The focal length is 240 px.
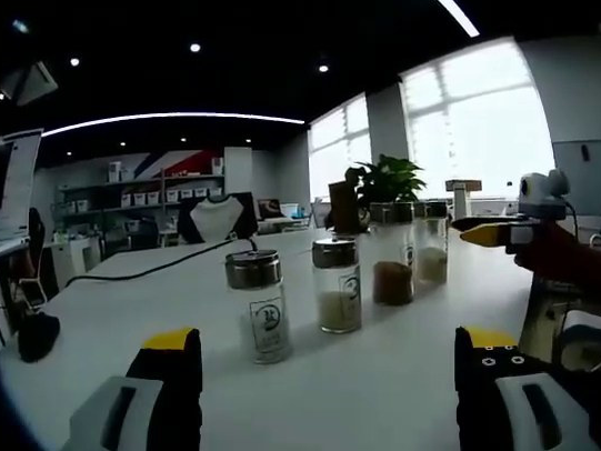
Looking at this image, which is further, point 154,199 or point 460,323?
point 154,199

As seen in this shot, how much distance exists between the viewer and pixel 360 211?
1061 millimetres

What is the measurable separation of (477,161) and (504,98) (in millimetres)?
789

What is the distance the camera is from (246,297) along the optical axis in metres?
0.16

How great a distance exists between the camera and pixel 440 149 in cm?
217.8

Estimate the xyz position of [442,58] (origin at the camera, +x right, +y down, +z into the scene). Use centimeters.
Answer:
(157.9, -200.0, 183.0)

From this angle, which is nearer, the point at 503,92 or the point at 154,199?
the point at 503,92

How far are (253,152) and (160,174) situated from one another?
89.34 inches

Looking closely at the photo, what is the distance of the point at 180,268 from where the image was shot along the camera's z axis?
1.778ft

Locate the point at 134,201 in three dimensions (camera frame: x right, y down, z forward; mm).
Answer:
(-3498, -502, 3983)

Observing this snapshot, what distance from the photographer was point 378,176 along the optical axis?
100.6 centimetres

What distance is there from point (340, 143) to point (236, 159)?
256.4cm

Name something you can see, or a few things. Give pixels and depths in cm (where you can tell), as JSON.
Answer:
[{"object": "white-granule bottle", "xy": [431, 242], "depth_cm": 30.1}, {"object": "light fill", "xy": [338, 314], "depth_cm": 20.4}, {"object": "black cable", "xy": [154, 269]}, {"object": "white counter", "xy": [332, 409], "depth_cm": 10.8}, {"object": "pale label", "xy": [260, 304], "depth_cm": 16.2}]

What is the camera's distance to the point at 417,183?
950mm

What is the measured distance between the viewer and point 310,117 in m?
4.18

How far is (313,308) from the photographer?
27.6 cm

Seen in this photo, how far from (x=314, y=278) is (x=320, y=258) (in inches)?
0.89

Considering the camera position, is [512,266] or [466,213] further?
[466,213]
